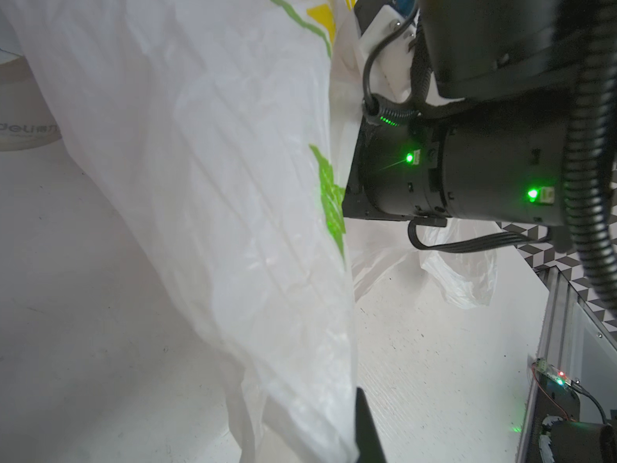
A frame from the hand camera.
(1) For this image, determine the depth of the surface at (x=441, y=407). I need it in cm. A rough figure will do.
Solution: Approximately 25 cm.
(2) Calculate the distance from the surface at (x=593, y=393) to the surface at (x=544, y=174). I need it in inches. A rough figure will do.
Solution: Approximately 21 in.
